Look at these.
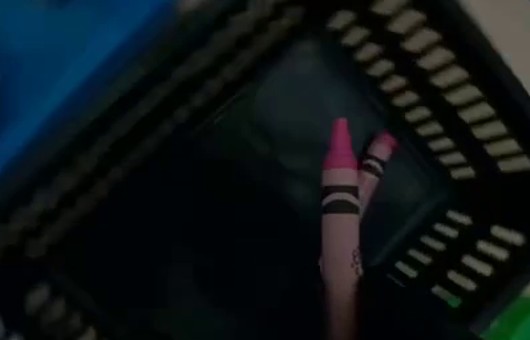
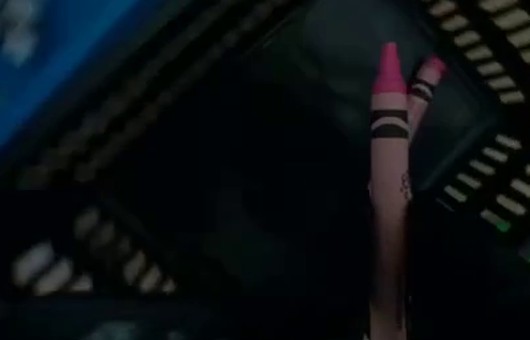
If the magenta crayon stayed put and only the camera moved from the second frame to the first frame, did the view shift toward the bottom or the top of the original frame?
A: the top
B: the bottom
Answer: A
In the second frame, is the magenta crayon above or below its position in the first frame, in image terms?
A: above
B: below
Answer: A
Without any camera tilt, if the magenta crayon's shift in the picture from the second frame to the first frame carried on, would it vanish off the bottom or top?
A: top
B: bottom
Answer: B
